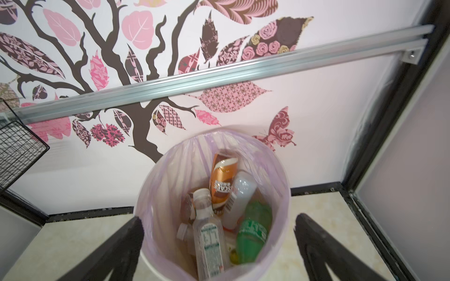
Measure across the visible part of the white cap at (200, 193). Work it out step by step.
Physical size ≈ 3.8 cm
Edge pixels: (192, 196), (209, 191)
Apparent size = √((209 − 192)² + (196 − 191)²) = 18 px
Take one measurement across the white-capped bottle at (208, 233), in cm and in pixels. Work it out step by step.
Physical size ≈ 5.8 cm
Edge pixels: (193, 235), (223, 232)
Apparent size = √((223 − 193)² + (235 − 232)²) = 30 px
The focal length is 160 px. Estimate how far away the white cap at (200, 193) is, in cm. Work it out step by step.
Distance = focal length × physical size ÷ apparent size = 160 × 3.8 ÷ 18 = 33.8 cm
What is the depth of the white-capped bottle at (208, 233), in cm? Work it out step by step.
Distance = focal length × physical size ÷ apparent size = 160 × 5.8 ÷ 30 = 30.9 cm
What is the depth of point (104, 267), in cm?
6.5
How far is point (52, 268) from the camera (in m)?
0.50
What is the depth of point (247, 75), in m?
0.31
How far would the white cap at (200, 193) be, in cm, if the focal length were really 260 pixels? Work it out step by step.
Distance = focal length × physical size ÷ apparent size = 260 × 3.8 ÷ 18 = 54.9 cm
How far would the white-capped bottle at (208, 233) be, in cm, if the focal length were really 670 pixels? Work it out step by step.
Distance = focal length × physical size ÷ apparent size = 670 × 5.8 ÷ 30 = 129.5 cm
